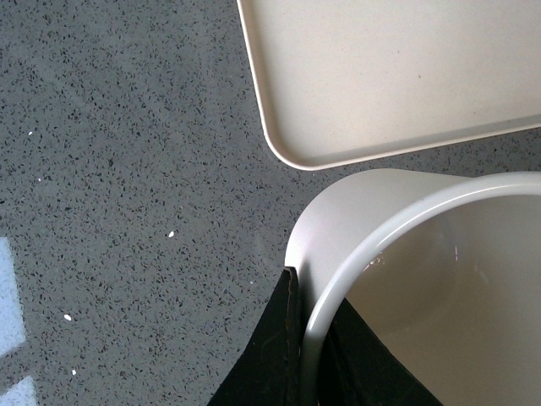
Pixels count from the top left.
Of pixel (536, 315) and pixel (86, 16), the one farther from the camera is pixel (86, 16).
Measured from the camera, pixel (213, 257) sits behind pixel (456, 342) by 10 cm.
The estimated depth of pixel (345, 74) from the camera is 26 cm.
